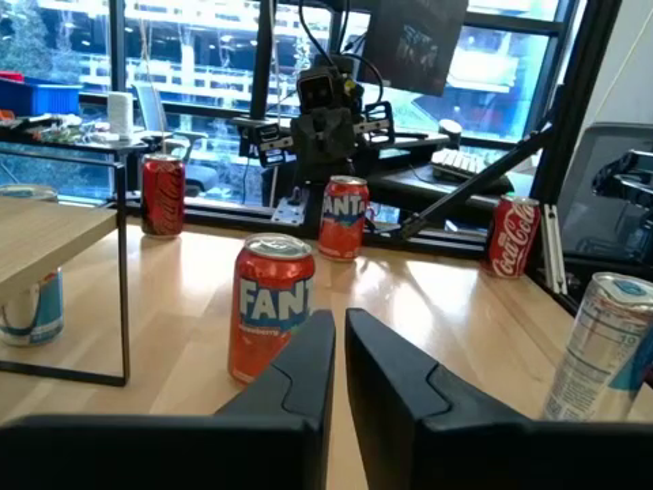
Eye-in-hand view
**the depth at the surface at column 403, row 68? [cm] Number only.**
111.7

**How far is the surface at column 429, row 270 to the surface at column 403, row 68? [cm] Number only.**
63.9

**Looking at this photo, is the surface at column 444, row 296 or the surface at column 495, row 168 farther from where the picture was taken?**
surface at column 495, row 168

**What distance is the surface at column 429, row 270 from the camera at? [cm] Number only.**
69.4

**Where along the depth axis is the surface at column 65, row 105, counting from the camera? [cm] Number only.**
254.2

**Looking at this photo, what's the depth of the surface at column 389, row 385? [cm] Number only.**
6.9

